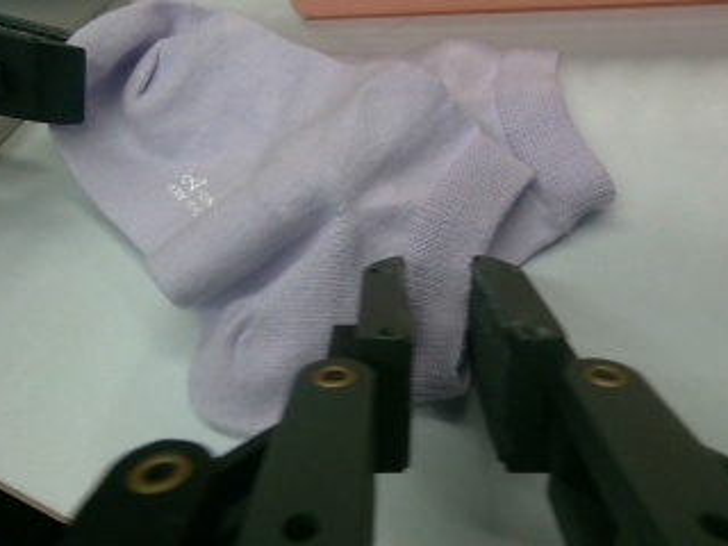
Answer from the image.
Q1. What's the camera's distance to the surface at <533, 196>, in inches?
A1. Estimated at 4.2 inches.

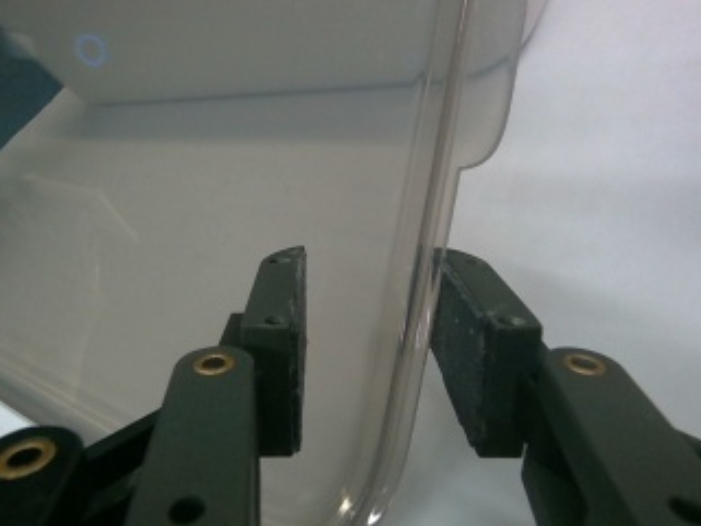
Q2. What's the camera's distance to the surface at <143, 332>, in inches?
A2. Estimated at 7.2 inches.

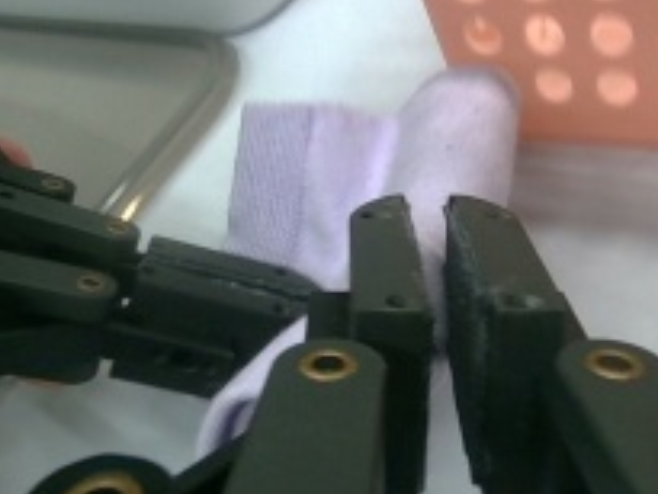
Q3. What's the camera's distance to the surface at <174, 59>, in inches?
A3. Estimated at 11.1 inches.

